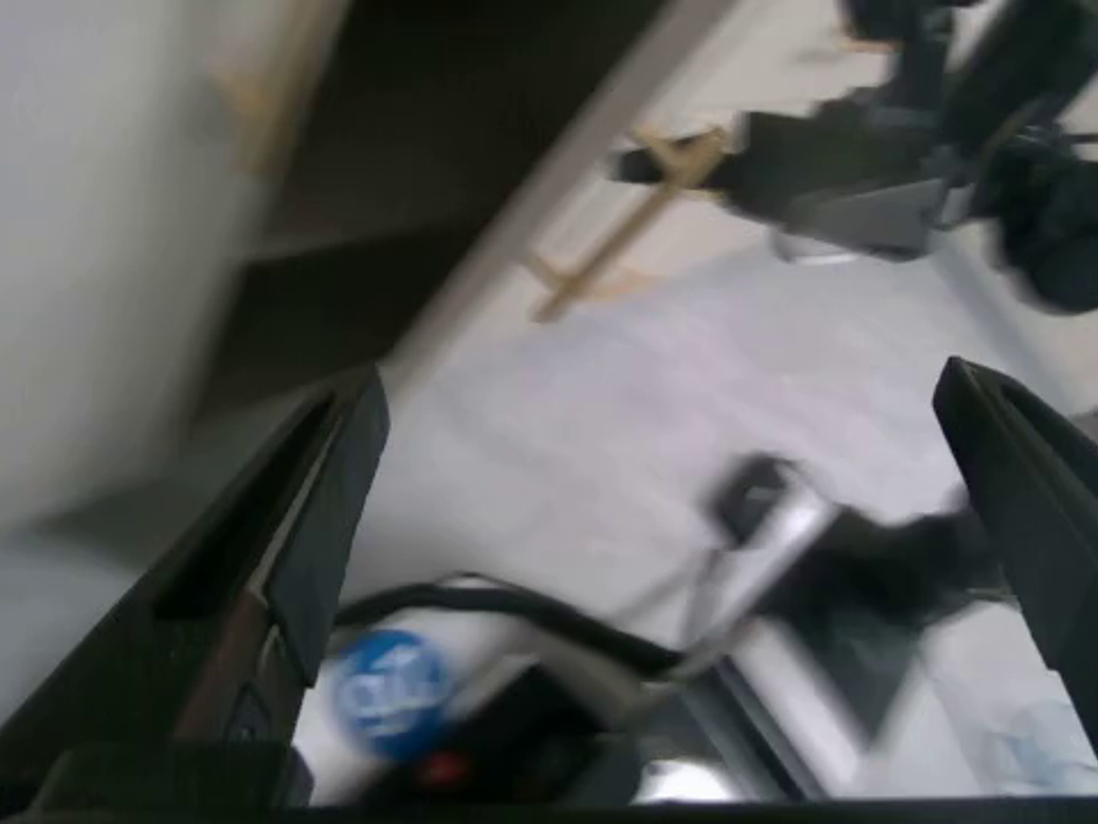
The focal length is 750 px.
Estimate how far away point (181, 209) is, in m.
0.389
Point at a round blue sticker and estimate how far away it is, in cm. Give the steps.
Pixel: (392, 694)
Endpoints: (341, 678), (444, 709)
Size in pixels = sqrt((444 - 341)^2 + (709 - 678)^2) = 108 px
Actual size ≈ 11.6 cm
Distance from the camera = focal length * actual size / size in pixels = 750 * 11.6 / 108 = 80.6 cm
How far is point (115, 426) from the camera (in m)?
0.600
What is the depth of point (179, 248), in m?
0.420
